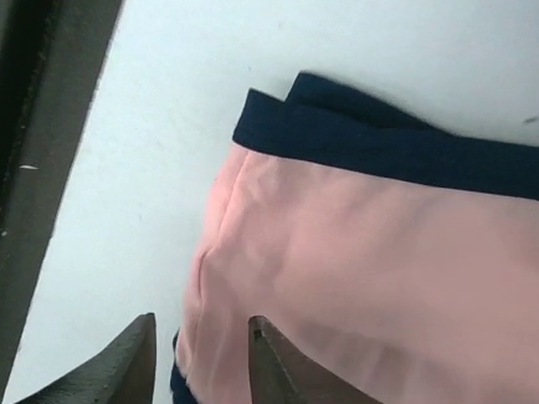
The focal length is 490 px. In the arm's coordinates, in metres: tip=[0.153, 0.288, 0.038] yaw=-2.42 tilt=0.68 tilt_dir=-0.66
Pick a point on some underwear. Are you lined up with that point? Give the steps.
Underwear: at (420, 257)
Spot straight below the gripper: (210, 303)
Gap right in the image ~ 0.071 m
Gap up in the image ~ 0.017 m
Image right, in the arm's axes = (cos(yaw), sin(yaw)) = (cos(-2.42), sin(-2.42)) = (-0.751, -0.661)
Image up, in the arm's axes = (-sin(yaw), cos(yaw)) = (0.661, -0.751)
Move = gap right * image right + gap up * image up = 0.071 * (-0.751, -0.661) + 0.017 * (0.661, -0.751) = (-0.042, -0.060) m
Target = tip + move = (0.153, 0.288) + (-0.042, -0.060) = (0.111, 0.228) m
Distance to move = sqrt((-0.042)**2 + (-0.060)**2) = 0.073 m
Lined up (within 0.02 m)? 0.073 >= 0.02, so no
